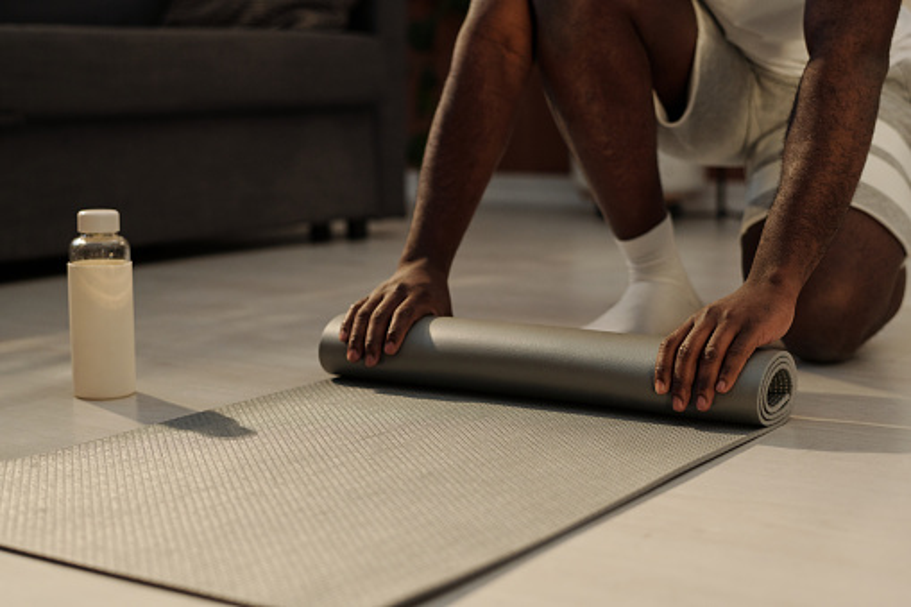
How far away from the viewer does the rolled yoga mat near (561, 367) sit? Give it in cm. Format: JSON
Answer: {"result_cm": 234.7}
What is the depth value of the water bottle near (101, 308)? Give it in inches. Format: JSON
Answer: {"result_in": 96.8}
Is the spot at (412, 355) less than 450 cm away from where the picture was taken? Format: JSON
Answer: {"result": true}
